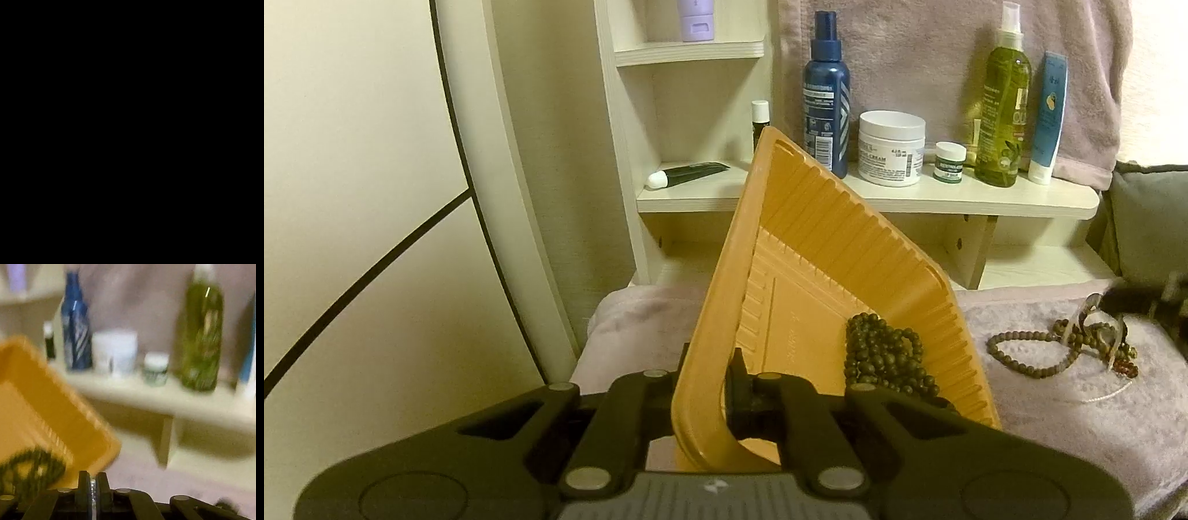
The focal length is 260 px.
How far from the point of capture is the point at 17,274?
0.375 meters

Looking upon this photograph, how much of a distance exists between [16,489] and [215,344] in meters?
0.282

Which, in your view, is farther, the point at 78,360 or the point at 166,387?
the point at 78,360

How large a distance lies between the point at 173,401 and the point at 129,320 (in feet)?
0.458

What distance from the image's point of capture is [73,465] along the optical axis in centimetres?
33.3

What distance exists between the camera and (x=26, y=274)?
15.23 inches

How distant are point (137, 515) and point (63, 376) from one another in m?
0.334

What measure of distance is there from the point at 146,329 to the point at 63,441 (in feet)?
0.637

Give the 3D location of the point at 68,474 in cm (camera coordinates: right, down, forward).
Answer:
(-7.1, 10.1, 30.8)

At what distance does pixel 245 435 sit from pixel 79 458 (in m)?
0.248

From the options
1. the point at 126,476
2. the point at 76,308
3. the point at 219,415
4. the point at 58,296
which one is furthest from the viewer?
the point at 58,296

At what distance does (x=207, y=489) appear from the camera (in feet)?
0.987

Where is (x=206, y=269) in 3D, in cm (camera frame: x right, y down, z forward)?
(9.5, -14.2, 27.7)

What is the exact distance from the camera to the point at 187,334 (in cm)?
31.1

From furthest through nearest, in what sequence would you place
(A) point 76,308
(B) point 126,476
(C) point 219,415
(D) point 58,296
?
(D) point 58,296 > (A) point 76,308 > (B) point 126,476 > (C) point 219,415

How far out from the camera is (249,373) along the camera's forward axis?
29.7 cm

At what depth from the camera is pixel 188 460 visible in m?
0.361

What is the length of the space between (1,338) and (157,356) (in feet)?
0.955

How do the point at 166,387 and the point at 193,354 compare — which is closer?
the point at 193,354

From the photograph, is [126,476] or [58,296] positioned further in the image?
[58,296]

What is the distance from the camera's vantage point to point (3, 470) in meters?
0.279

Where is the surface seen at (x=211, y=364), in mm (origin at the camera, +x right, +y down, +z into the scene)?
(101, -33, 309)

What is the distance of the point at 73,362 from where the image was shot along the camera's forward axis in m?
0.387
